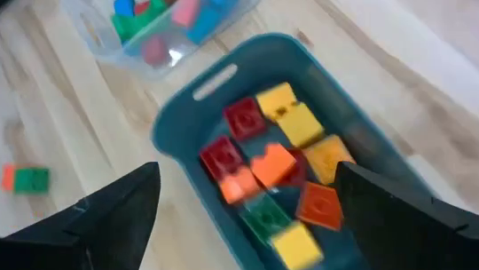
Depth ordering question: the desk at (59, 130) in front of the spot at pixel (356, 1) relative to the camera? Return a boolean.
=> False
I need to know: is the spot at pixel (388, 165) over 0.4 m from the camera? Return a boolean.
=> False
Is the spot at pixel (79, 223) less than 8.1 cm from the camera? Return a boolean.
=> True
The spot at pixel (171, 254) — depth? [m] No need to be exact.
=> Roughly 0.30 m.
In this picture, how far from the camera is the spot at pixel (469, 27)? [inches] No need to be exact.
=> Roughly 11 in.
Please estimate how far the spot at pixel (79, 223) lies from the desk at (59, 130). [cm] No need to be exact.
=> Roughly 36 cm.
